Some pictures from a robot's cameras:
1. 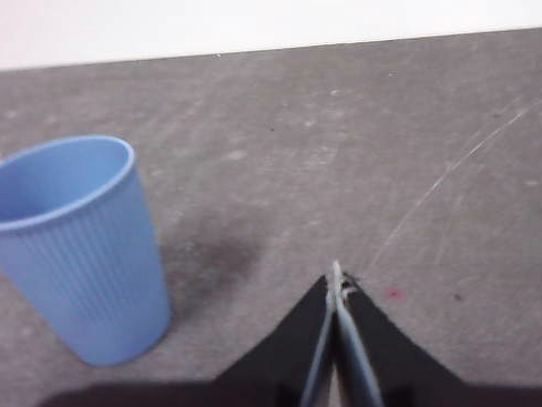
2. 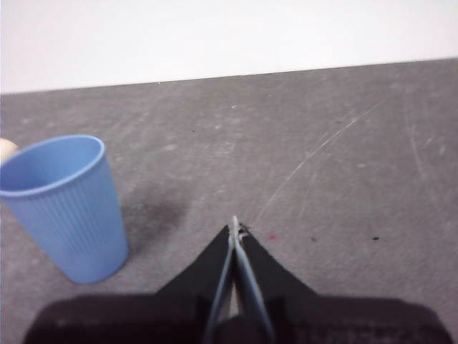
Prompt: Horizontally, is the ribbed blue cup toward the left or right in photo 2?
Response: left

